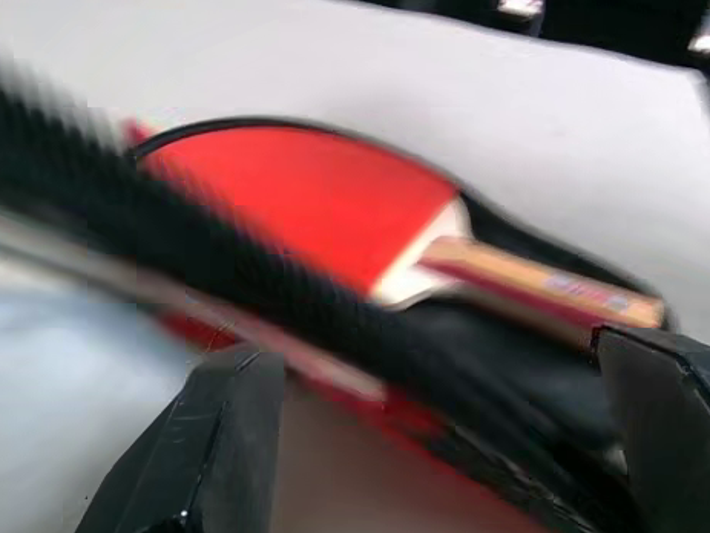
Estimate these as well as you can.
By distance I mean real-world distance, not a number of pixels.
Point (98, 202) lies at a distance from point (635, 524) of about 0.10 m.
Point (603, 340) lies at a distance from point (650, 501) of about 0.03 m.
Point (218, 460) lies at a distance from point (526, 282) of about 0.15 m.
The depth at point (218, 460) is 0.07 m.
